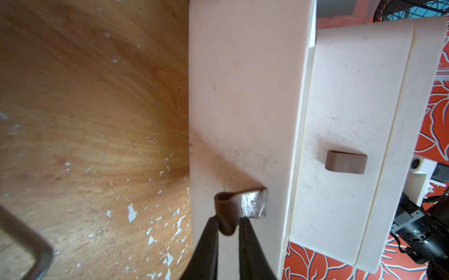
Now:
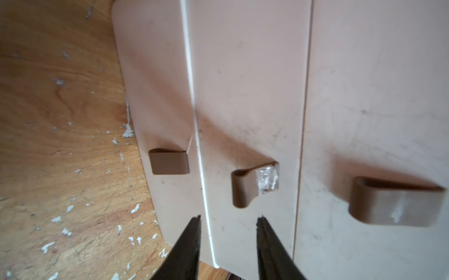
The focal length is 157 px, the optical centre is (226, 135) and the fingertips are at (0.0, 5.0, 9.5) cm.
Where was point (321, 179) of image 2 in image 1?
[312, 151]
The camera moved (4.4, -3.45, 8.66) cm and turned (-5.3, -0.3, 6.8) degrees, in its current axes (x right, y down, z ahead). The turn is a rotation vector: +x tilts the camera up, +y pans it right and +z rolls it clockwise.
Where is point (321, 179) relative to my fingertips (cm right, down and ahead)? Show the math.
In image 1: (312, 151)
Lens distortion: small
Corrected for the turn = (312, 151) rotated by (5.3, 0.3, -6.8) degrees = (313, 126)
Parallax in y = 126 − 179 = -53 px
Pixels from centre = 126 − 135 = -9 px
Depth = (focal length × move down − pixels from centre × move ahead) ÷ parallax = (157 × (-3.45) − (-9) × 8.66) ÷ (-53) = (-541.65 − (-77.94)) ÷ (-53) = -463.71 ÷ (-53) = 8.7 cm
Right of the camera ≈ 5.3 cm
Down from the camera ≈ 2.3 cm
Offset = (right, down, depth) − fingertips = (5.3, 2.3, 8.7) − (0.0, 5.0, 9.5) = (5.3, -2.7, -0.8) cm
Would closing now pinch that exact spot? no
